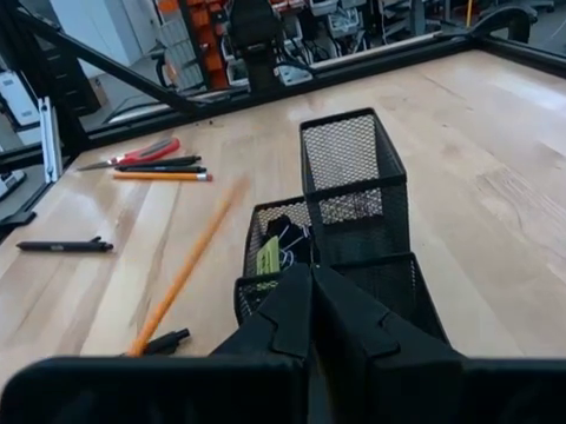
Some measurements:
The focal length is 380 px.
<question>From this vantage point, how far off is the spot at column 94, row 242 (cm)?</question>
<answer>39.2cm</answer>
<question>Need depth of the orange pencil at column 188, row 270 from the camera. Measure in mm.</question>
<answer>328mm</answer>
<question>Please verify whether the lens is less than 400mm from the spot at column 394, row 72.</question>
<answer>no</answer>
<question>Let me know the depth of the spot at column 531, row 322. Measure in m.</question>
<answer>0.221m</answer>
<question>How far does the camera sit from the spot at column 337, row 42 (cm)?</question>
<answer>216.5cm</answer>
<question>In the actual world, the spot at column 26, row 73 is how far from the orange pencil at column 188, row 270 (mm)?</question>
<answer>510mm</answer>
